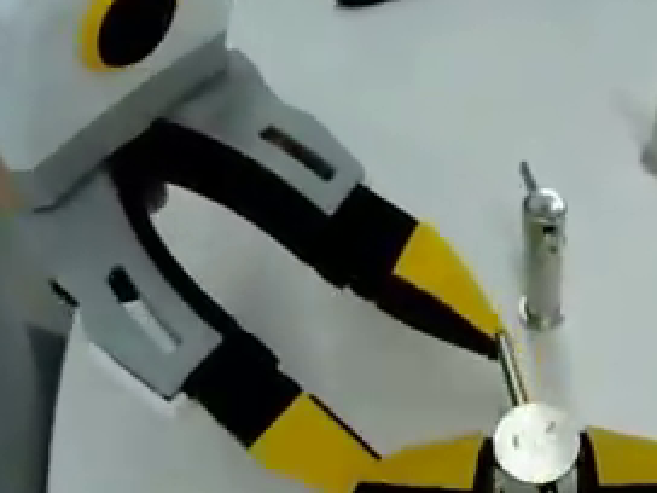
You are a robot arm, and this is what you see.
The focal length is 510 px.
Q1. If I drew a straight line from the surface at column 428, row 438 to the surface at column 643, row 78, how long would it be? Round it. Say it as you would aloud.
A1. Ten inches.

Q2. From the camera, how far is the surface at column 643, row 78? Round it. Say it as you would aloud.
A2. Ten inches.

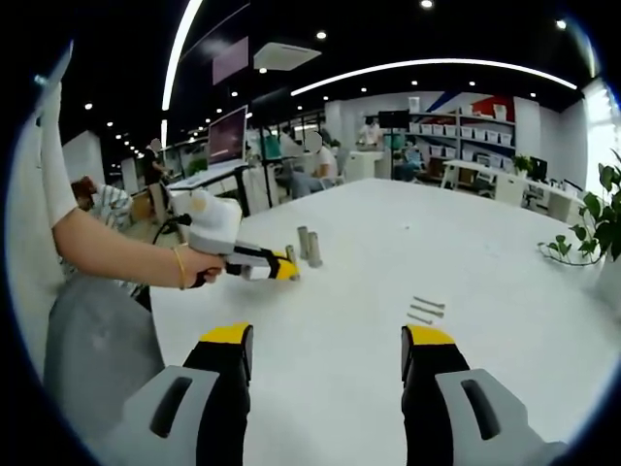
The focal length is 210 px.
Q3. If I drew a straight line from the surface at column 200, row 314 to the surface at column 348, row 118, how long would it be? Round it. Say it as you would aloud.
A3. Two hundred fifty-one inches.

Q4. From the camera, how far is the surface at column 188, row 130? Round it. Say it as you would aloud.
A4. One hundred sixty-five inches.

